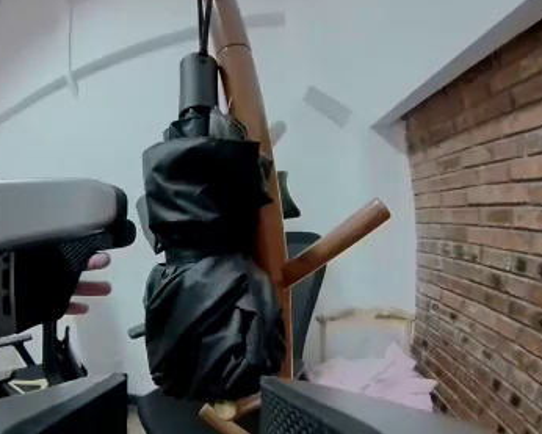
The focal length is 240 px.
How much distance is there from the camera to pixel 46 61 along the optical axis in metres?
0.974

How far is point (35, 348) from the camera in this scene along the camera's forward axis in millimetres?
835

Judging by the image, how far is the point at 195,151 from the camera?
5.11 inches

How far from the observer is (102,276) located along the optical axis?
3.205 ft

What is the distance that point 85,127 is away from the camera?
3.314 ft

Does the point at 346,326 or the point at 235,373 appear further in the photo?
the point at 346,326

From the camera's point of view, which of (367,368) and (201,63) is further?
(367,368)

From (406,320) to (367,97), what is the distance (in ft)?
2.938

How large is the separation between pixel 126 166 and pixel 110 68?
62.5 cm

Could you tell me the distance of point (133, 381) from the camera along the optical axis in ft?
3.150

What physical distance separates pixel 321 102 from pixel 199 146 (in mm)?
1113

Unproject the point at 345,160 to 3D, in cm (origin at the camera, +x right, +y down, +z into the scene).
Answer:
(33.1, -24.9, 108.1)

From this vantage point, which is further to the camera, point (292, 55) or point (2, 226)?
point (292, 55)

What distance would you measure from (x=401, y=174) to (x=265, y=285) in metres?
1.076

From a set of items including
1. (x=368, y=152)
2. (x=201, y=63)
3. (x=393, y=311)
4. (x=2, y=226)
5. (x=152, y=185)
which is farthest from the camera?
(x=368, y=152)

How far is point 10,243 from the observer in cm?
6.1

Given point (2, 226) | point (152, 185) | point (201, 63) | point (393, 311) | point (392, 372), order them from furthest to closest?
1. point (393, 311)
2. point (392, 372)
3. point (201, 63)
4. point (152, 185)
5. point (2, 226)

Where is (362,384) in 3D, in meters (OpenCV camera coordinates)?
(0.345, 0.543, 0.696)

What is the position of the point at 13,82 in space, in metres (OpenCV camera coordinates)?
(-1.666, -1.079, 0.942)

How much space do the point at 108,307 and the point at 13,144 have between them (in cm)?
130.4

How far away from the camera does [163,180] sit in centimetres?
13.0

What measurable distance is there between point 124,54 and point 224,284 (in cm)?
152.4

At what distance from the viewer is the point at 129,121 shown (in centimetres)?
103.3
